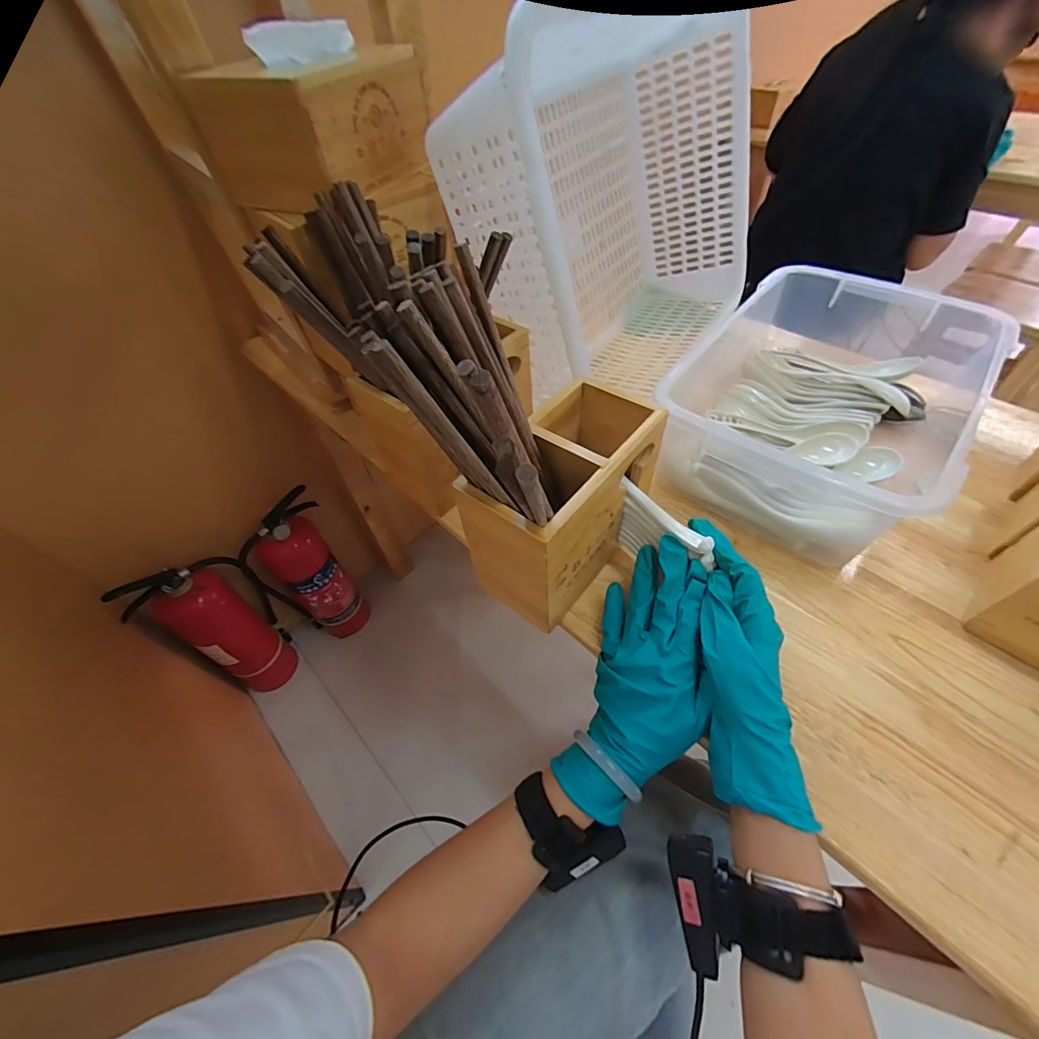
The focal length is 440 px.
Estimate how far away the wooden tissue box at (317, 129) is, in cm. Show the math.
Edge pixels: (192, 118), (427, 118)
Real size ≈ 21.4 cm
Size in the image = 427 - 192 = 235 px
Depth = focal length * real size / size in the image = 440 * 21.4 / 235 = 40.1 cm
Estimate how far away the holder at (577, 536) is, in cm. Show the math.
Edge pixels: (636, 400), (485, 589)
Real size ≈ 21.2 cm
Size in the image = sqrt((636 - 485)^2 + (589 - 400)^2) = 242 px
Depth = focal length * real size / size in the image = 440 * 21.2 / 242 = 38.5 cm
